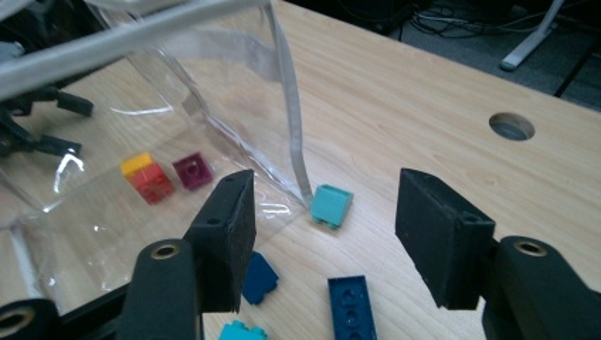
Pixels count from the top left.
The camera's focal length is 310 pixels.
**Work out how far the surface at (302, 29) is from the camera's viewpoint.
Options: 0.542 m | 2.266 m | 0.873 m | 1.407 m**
0.542 m

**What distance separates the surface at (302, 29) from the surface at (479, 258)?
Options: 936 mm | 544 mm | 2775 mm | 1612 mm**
544 mm

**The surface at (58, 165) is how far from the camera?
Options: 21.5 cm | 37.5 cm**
37.5 cm

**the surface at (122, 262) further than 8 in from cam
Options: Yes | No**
Yes

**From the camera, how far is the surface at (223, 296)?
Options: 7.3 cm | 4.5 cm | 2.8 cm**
7.3 cm

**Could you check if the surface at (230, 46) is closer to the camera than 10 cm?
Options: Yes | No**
No

